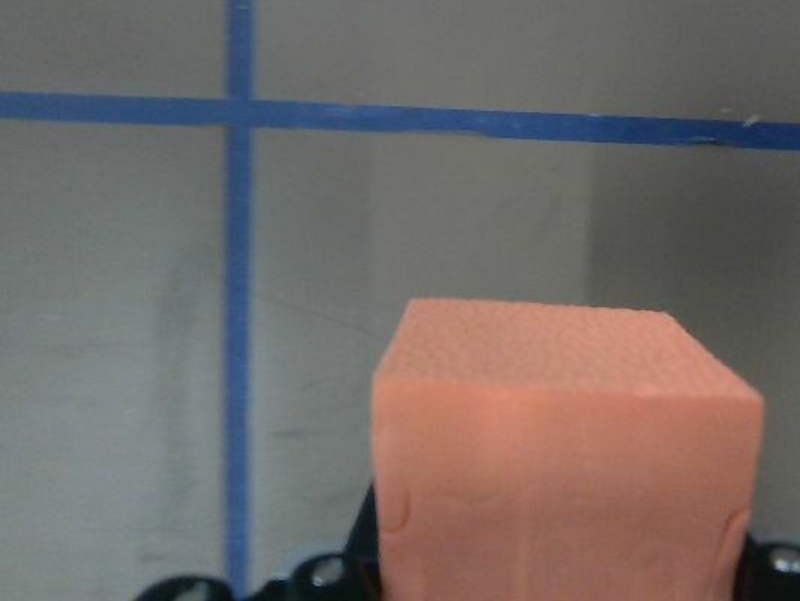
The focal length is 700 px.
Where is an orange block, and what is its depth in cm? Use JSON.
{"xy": [567, 450], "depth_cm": 10.6}
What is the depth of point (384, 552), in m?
0.11
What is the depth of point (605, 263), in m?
0.26
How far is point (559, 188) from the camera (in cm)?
25.5
